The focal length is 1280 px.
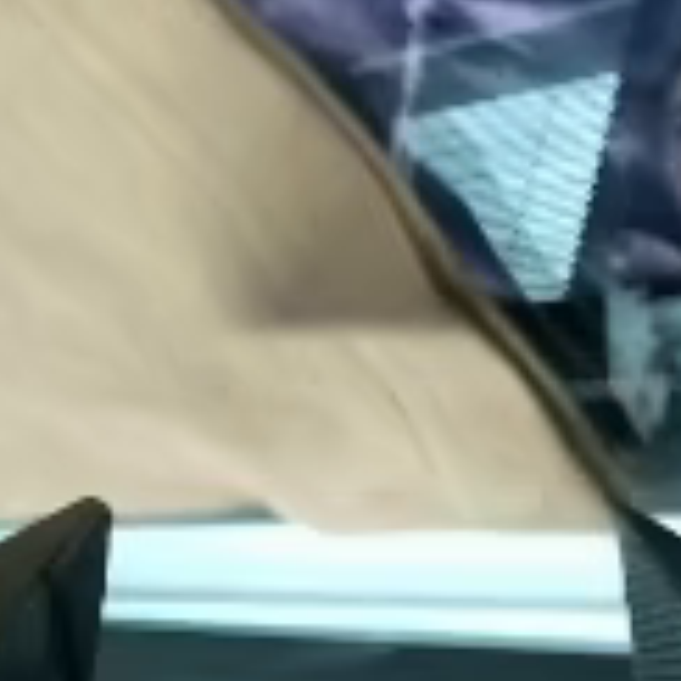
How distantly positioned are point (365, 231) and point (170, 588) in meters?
0.141

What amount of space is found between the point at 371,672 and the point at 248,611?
0.032 m

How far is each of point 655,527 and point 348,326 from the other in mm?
52

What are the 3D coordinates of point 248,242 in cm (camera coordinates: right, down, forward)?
(-1.3, -1.4, 17.8)

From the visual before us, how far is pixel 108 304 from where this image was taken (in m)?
0.197

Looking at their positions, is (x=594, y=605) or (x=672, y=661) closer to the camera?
(x=672, y=661)

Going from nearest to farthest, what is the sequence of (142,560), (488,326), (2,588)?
(2,588) → (488,326) → (142,560)

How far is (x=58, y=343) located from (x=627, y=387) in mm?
92

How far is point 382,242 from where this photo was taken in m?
0.172

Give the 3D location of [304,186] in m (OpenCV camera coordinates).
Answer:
(-0.005, -0.020, 0.167)

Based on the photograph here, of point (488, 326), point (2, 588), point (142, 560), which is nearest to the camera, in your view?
point (2, 588)

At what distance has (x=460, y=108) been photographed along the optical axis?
150 mm

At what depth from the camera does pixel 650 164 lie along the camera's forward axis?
15.0 cm

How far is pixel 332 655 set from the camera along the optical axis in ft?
0.887

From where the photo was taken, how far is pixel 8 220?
19.0cm

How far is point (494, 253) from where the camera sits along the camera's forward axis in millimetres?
169

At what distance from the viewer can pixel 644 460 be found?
19.4cm

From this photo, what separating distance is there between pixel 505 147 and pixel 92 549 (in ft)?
0.226

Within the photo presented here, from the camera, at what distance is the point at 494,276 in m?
0.172

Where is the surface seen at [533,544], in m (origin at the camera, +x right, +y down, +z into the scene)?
(0.034, 0.036, 0.226)

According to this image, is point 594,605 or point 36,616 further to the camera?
point 594,605

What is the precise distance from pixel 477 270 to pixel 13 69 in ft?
0.216

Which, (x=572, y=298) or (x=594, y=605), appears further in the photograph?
(x=594, y=605)
